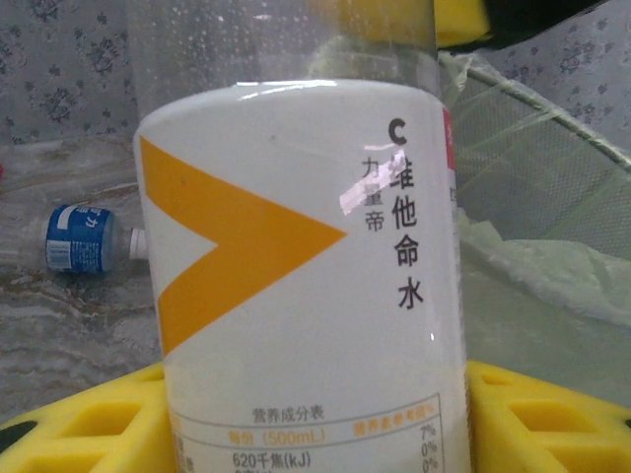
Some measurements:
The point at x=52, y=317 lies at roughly 13.7 inches from the camera.
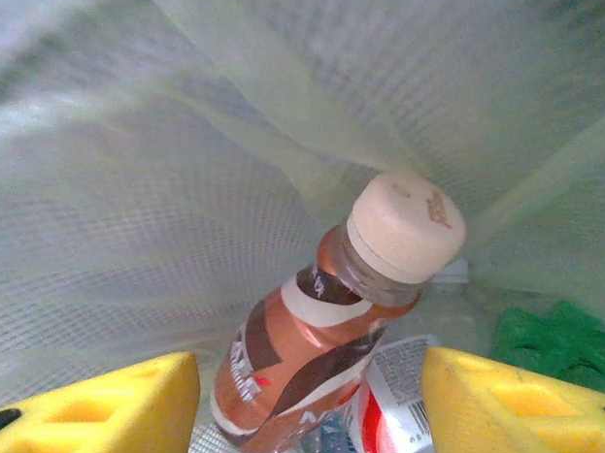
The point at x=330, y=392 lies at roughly 5.6 inches from the camera.
